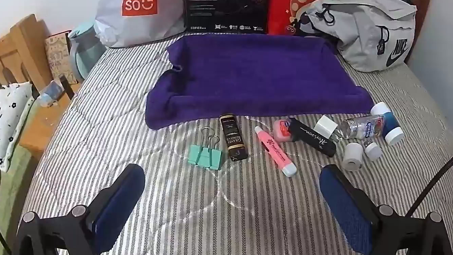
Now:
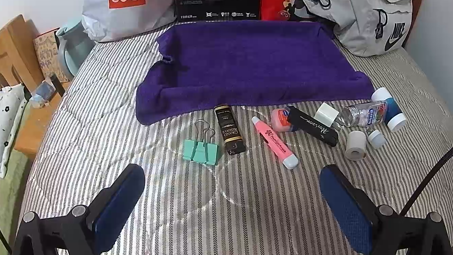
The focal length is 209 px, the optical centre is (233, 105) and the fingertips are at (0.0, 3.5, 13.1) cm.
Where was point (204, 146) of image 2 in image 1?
[208, 151]
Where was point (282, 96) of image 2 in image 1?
[285, 108]
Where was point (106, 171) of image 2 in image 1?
[113, 170]
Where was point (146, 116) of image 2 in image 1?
[155, 121]
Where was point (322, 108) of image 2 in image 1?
[321, 120]
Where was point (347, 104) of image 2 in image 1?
[346, 117]
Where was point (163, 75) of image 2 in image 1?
[172, 83]
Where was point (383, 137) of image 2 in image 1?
[380, 150]
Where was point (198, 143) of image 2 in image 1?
[203, 149]
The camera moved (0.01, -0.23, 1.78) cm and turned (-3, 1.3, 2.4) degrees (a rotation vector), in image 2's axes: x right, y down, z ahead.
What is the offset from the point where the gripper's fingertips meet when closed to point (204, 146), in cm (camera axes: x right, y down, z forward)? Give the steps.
Same point in image 1: (208, 151)
Lens distortion: small
Corrected for the turn = (208, 151) rotated by (3, -1.3, -2.4) degrees = (205, 141)
Parallax in y = 141 - 146 = -5 px, too small to triangulate
Estimated depth ≈ 24.7 cm
Right of the camera = (x - centre x) · depth / focal length = (204 - 233) · 24.7 / 209 = -3.4 cm
Down from the camera = (y - centre y) · depth / focal length = (146 - 105) · 24.7 / 209 = 4.8 cm
From the fingertips = (right, down, depth) - fingertips = (-3.4, 4.8, 24.7) - (0.0, 3.5, 13.1) = (-3.4, 1.3, 11.6) cm
Is that point where the fingertips would close? no
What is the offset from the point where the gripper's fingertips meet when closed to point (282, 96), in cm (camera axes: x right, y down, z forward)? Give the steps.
Same point in image 1: (285, 108)
Lens distortion: small
Corrected for the turn = (285, 108) rotated by (3, -1.3, -2.4) degrees = (280, 95)
Parallax in x = 280 - 282 = -2 px, too small to triangulate
Estimated depth ≈ 29.8 cm
Right of the camera ≈ 7.3 cm
Down from the camera ≈ -1.3 cm
From the fingertips = (right, down, depth) - fingertips = (7.3, -1.3, 29.8) - (0.0, 3.5, 13.1) = (7.3, -4.8, 16.7) cm
Is that point where the fingertips would close? no
